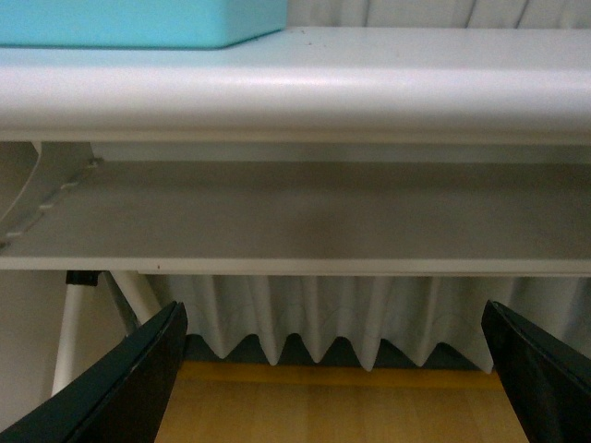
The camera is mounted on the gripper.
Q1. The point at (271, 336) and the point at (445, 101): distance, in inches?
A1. About 29.2 inches.

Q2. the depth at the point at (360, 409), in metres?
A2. That's 0.784 metres.

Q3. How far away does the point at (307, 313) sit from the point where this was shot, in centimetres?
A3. Close to 81.5 centimetres.

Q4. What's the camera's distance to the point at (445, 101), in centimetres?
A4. It's about 15.5 centimetres away.

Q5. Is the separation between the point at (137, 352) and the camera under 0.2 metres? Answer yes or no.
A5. Yes.

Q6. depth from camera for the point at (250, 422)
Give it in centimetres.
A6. The point at (250, 422) sits about 76.7 centimetres away.

